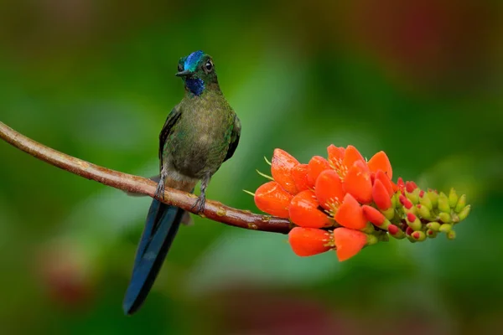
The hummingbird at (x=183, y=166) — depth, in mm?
roughly 528 millimetres
